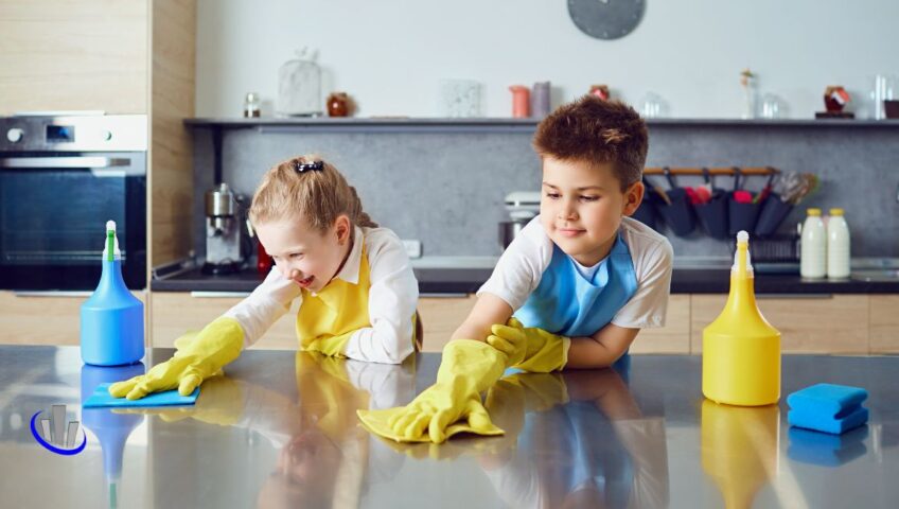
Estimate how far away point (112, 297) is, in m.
1.447
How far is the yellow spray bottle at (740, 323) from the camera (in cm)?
119.6
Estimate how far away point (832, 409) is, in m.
1.094
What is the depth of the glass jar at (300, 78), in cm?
343.8
